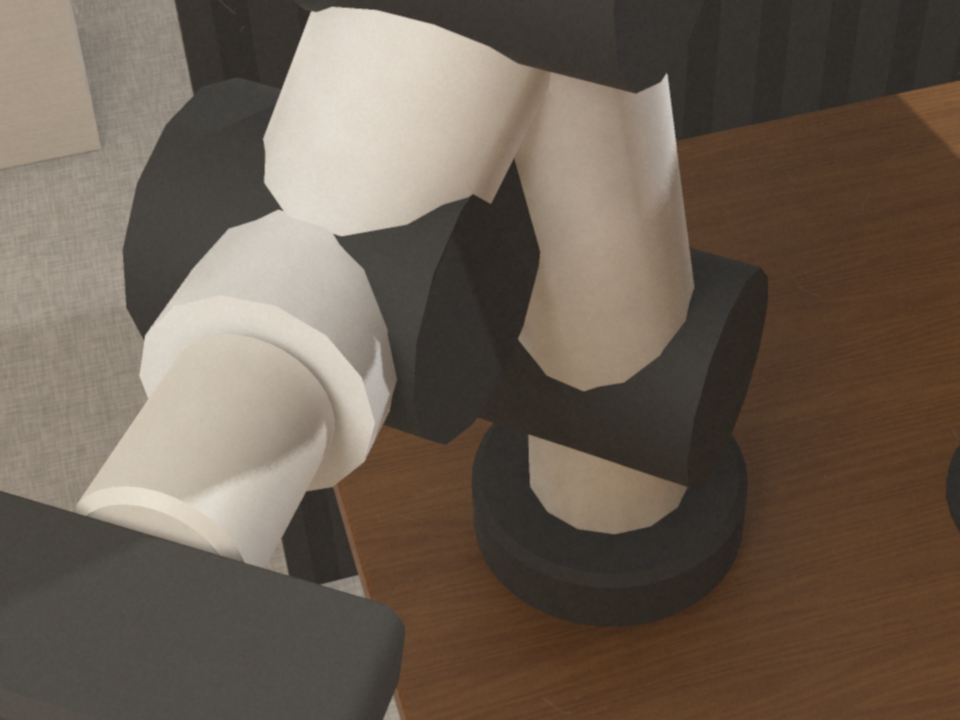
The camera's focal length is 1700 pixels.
### Which is farther out, the surface at <158, 25> or the surface at <642, 410>?
The surface at <158, 25>

### From where the camera is, is the surface at <131, 537> the more distant one compared to the surface at <383, 595>?
No

### How much distance separates the camera from the surface at <723, 127>?
51.5 in

### Tell me whether the surface at <879, 133> is closer to the camera than the surface at <203, 620>.
No

